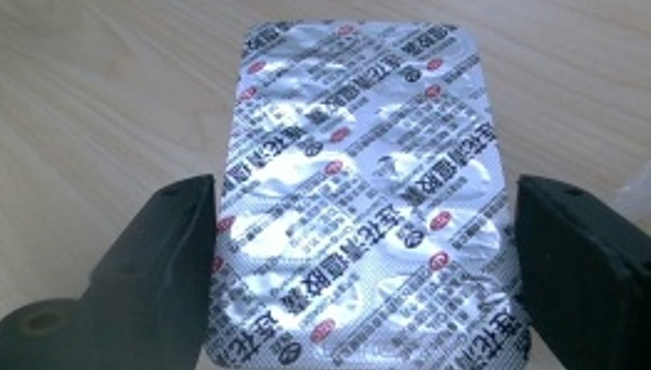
### For this photo, is the spot at [478, 346] or the pale wood desk at [38, 108] closer to the camera?
spot at [478, 346]

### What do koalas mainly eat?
Koalas mainly eat eucalyptus leaves.

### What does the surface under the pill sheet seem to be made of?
It seems to be made of wood, or something with a wood-grain finish.

### How much distance lies between the silver pill sheet at [364, 192] and the spot at [418, 229], point to point? Use millimeters. Leave out the unit.
11

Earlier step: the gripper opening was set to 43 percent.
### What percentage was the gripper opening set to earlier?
The gripper opening was set to 43 percent.

### The spot at [192, 110]: how much farther than the silver pill sheet at [364, 192]? Use millimeters. Leave out the unit.
153

### From where this photo was taken, how far away is the spot at [433, 244]? Use millimeters. Leave out the unit.
88

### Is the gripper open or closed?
The gripper is open, with its two dark fingers well apart.

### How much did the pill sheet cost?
Can't tell from the photo.

